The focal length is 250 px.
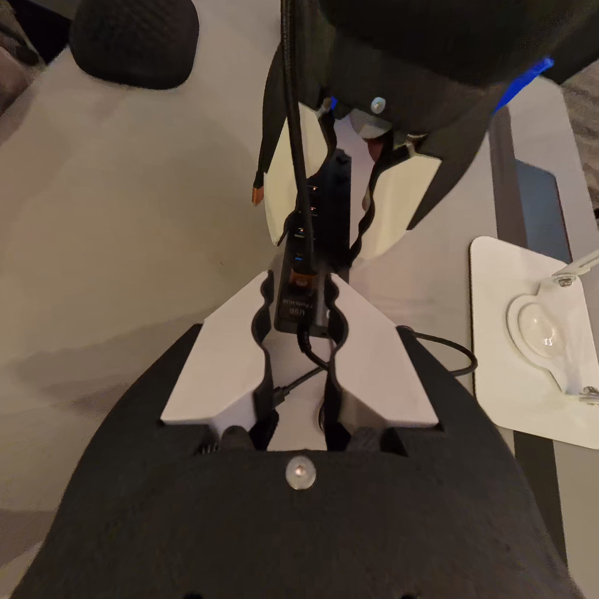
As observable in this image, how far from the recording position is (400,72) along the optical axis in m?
0.097

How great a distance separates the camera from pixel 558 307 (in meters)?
0.310

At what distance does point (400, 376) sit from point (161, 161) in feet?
1.039

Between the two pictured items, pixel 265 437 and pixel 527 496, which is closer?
pixel 527 496

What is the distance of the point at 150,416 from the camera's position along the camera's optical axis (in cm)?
6.3

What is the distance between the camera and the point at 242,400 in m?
0.067

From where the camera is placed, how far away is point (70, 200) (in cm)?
23.8

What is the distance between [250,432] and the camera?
0.207m

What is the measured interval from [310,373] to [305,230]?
13.4 centimetres

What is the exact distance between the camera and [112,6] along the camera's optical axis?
30.2cm

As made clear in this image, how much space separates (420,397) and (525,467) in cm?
29.0

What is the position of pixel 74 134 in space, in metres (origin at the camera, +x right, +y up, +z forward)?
(-0.232, 0.170, 0.260)

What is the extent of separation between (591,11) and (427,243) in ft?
3.315

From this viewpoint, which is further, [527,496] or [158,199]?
[158,199]

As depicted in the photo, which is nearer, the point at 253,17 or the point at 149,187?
the point at 149,187

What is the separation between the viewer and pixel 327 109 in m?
0.128

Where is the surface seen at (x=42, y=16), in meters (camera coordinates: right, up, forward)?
(-0.364, 0.402, 0.356)
